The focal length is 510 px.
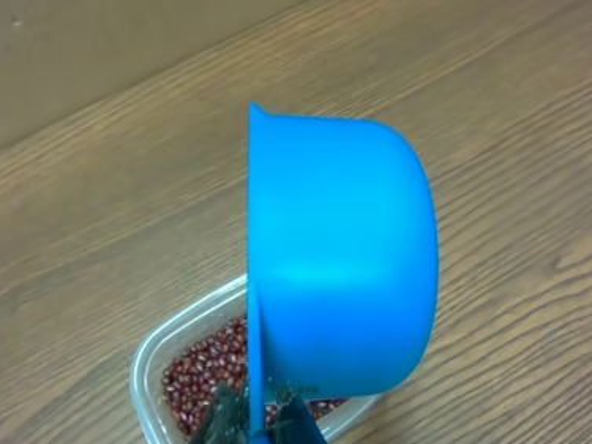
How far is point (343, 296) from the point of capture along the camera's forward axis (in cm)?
9.5

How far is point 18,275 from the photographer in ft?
1.431

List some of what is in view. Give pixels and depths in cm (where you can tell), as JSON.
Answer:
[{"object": "beans", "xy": [201, 384], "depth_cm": 34.8}, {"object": "clear tub", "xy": [147, 384]}, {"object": "bright blue scoop", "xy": [341, 250], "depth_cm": 9.6}]

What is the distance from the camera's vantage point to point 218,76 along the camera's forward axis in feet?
1.738

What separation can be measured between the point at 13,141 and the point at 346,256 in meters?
0.510

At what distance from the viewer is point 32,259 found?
44.2 cm

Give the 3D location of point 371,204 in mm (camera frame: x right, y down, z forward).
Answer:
(15, -3, 102)

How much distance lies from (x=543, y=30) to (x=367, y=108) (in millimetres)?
207

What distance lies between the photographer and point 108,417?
1.243 ft

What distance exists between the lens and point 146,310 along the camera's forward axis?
417mm

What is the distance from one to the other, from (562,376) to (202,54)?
0.446 metres

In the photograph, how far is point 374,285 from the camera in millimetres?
97

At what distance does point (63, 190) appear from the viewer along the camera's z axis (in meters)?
0.475

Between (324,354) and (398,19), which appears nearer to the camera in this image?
(324,354)

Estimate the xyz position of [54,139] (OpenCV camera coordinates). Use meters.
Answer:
(-0.242, -0.082, 0.502)

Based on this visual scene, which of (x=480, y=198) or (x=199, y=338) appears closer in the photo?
(x=199, y=338)

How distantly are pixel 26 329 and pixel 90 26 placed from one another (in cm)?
27.5

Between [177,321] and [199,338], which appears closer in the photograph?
[177,321]
